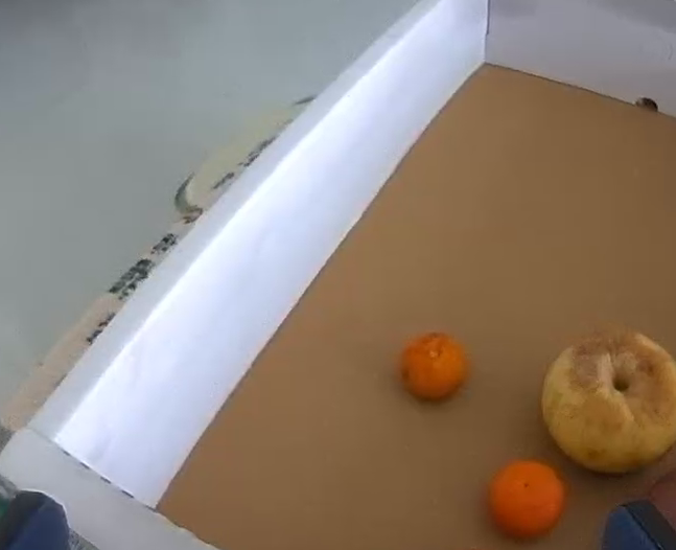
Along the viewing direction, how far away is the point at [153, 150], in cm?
141.6
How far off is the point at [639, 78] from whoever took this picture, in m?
0.442
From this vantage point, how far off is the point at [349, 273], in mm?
360
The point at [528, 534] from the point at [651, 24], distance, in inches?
14.5
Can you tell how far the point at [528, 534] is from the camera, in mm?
243
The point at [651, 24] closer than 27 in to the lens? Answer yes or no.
Yes.
